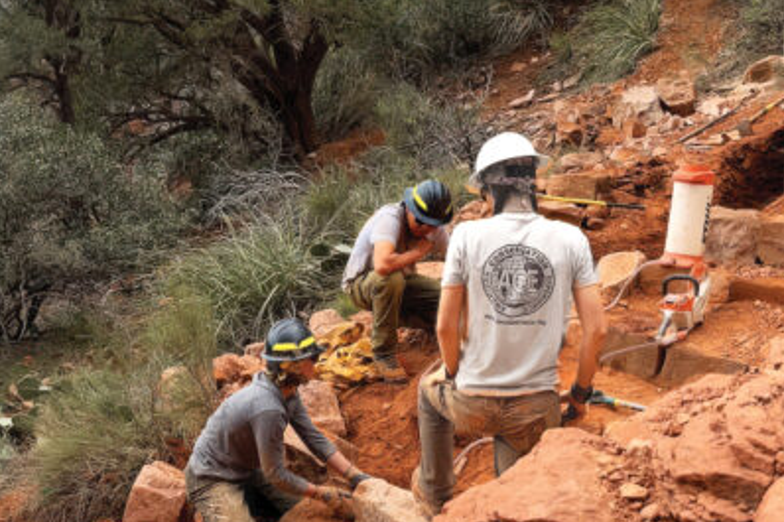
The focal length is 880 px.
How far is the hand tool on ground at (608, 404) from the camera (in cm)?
370.3
